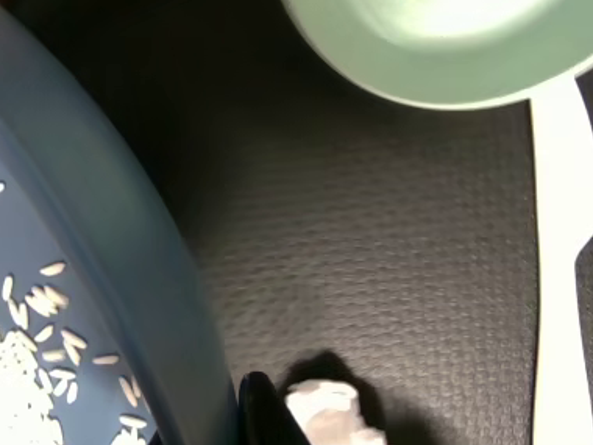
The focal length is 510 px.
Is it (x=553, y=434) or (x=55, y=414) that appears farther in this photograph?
(x=553, y=434)

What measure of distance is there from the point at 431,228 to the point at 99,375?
15.1 centimetres

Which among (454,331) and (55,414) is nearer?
(55,414)

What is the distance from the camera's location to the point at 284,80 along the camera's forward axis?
0.214 metres

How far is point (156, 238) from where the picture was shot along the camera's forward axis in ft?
0.233

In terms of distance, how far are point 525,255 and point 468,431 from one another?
77 mm

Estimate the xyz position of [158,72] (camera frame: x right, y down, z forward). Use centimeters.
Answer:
(-6.0, -6.5, 21.5)

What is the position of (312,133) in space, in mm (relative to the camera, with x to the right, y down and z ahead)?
(6, -37, 216)

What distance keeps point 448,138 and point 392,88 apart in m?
0.046

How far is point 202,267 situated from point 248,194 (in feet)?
0.126

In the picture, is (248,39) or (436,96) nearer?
(436,96)

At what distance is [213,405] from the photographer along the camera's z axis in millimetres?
70

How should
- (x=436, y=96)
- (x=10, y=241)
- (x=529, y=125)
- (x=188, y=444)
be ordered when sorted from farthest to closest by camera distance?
1. (x=529, y=125)
2. (x=436, y=96)
3. (x=10, y=241)
4. (x=188, y=444)

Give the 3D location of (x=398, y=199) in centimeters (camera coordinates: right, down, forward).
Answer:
(4.1, -1.0, 21.6)

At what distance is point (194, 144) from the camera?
0.711 feet

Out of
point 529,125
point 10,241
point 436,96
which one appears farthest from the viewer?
point 529,125

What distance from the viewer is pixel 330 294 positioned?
221mm

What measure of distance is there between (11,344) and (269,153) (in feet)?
0.443

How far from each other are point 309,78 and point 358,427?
0.146 m

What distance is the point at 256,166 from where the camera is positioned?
0.217m

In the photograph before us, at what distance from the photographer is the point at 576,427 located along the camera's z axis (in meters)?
0.217

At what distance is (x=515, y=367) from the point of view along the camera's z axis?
22.0cm

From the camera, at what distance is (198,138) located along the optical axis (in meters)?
0.217
